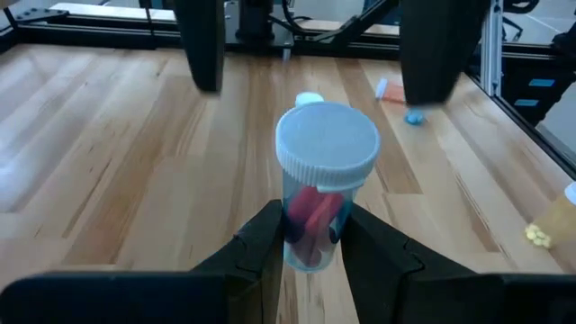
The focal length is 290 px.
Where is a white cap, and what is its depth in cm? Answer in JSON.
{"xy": [327, 134], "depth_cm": 7.2}
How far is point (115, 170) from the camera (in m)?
0.277
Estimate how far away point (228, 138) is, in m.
0.324
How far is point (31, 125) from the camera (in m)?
0.312
